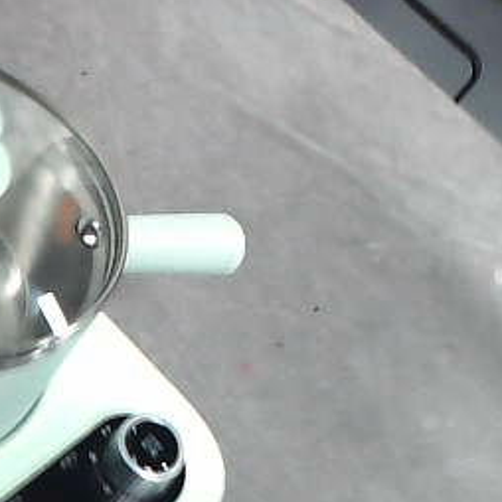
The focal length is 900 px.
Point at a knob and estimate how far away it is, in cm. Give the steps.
Position in the image: (143, 463)
Endpoints: (111, 488), (171, 428)
Apparent size = √((171 − 111)² + (488 − 428)²) = 85 px
True size ≈ 4.0 cm
Depth = focal length × true size / apparent size = 900 × 4.0 / 85 = 42.4 cm
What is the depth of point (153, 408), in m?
0.44
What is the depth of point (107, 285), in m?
0.36
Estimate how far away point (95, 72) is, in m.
0.68
